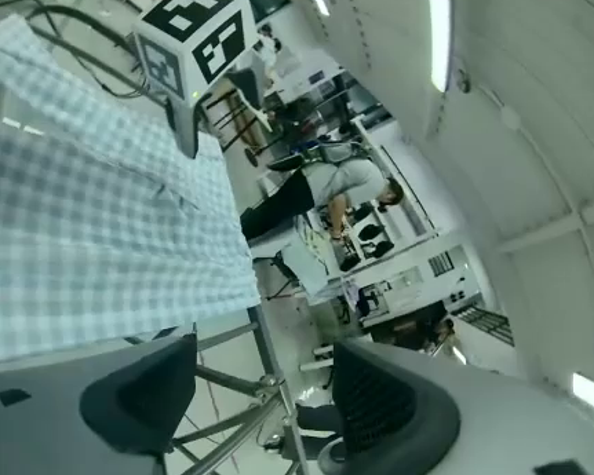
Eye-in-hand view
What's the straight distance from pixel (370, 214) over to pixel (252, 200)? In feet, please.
5.4 feet
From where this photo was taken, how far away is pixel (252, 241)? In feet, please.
5.9 feet
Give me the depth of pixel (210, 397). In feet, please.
3.3 feet
